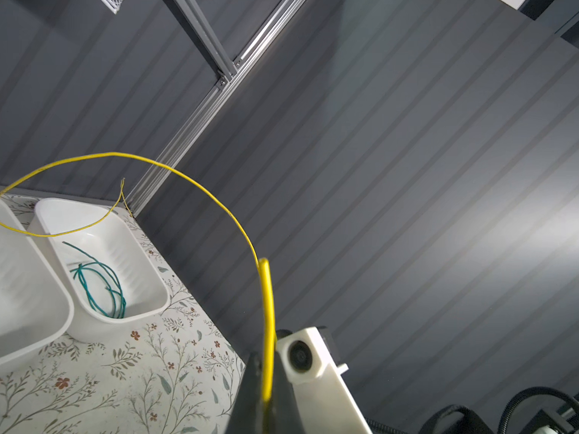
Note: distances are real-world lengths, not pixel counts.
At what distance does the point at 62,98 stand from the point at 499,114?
2.793 feet

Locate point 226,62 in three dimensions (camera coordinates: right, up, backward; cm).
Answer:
(-15.9, 35.7, -62.6)

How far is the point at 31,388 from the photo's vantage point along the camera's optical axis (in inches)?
10.05

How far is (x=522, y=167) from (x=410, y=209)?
219 millimetres

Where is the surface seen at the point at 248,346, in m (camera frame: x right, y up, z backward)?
(-0.110, -0.316, -0.656)

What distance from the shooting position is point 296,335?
20.0cm

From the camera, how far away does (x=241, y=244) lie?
67.3 cm

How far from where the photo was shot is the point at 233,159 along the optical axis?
688 mm

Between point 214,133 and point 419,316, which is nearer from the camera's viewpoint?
point 419,316

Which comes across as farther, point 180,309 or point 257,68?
point 257,68

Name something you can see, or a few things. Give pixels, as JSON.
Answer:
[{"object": "coiled green wire", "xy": [103, 284]}]

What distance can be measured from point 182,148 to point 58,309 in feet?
1.662

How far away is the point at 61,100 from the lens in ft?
1.354

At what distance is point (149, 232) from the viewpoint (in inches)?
28.48

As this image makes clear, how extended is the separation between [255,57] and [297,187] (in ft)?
1.138

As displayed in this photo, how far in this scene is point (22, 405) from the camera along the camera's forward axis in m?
0.241

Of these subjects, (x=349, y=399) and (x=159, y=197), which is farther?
(x=159, y=197)

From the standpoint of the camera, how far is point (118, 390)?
32.7cm
